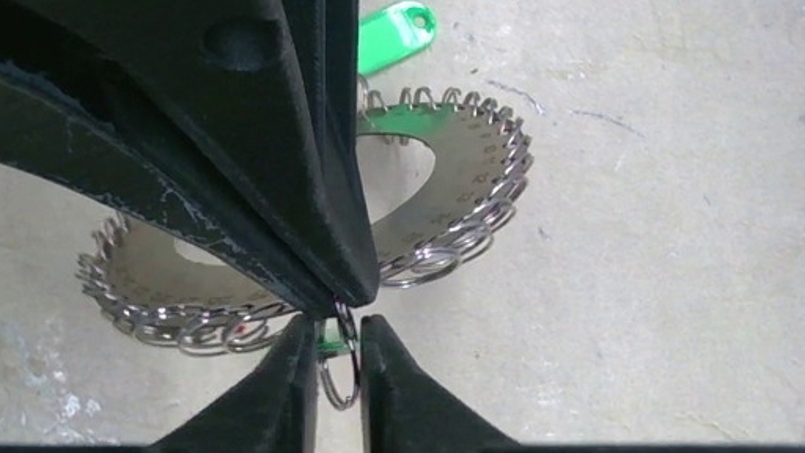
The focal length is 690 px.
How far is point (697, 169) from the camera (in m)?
0.298
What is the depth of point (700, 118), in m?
0.300
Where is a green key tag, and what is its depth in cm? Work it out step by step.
Position in the image: (395, 35)
Opposite edges: (379, 9), (404, 58)
Size in pixels = sqrt((404 - 379)^2 + (58 - 9)^2) = 55 px
Actual size ≈ 2.3 cm
Distance from the camera = focal length * actual size / size in pixels = 690 * 2.3 / 55 = 28.9 cm
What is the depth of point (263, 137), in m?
0.087
